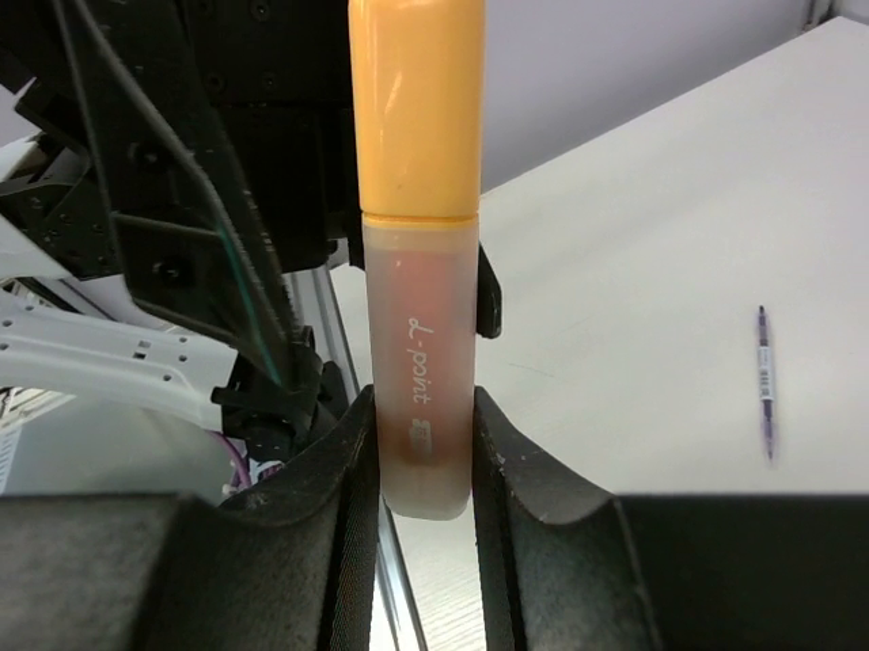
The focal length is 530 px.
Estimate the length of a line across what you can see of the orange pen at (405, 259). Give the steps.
True span ≈ 2.2 cm
Edges: (365, 259), (477, 259)
Span in the image = 477 - 365 = 112 px
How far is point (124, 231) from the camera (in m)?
0.121
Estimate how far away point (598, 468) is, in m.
0.418
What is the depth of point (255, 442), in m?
0.408
